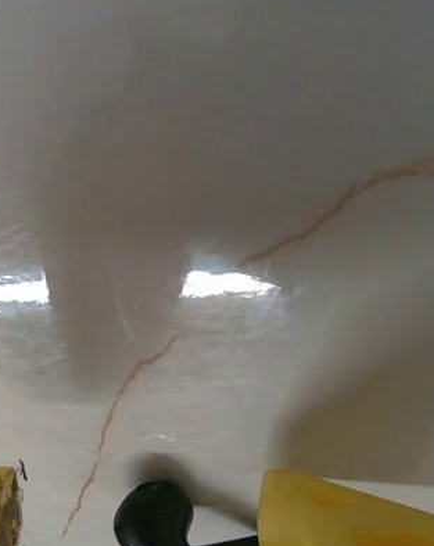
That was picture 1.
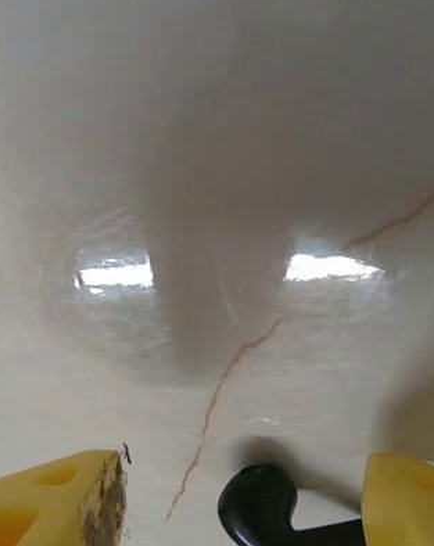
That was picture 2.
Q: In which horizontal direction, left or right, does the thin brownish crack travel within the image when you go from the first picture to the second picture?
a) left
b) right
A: b
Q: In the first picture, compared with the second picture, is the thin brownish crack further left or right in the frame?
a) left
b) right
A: a
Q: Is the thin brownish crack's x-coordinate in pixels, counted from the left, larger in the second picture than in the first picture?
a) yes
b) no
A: a
